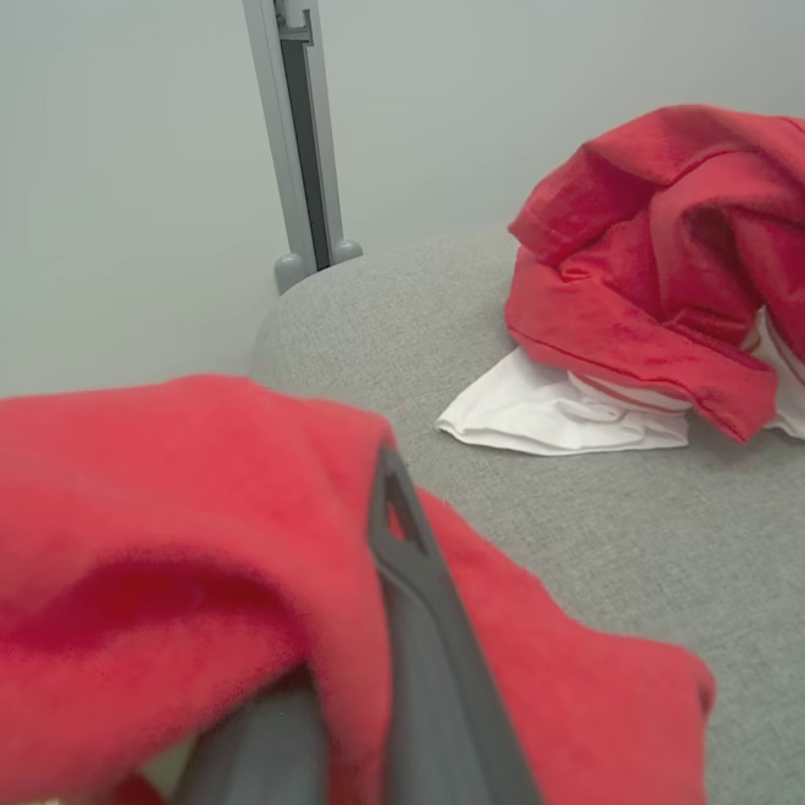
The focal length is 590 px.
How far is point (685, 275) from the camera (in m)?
0.243
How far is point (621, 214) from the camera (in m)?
0.287
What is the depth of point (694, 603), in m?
0.209
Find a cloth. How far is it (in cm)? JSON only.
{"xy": [715, 217], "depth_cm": 22.6}
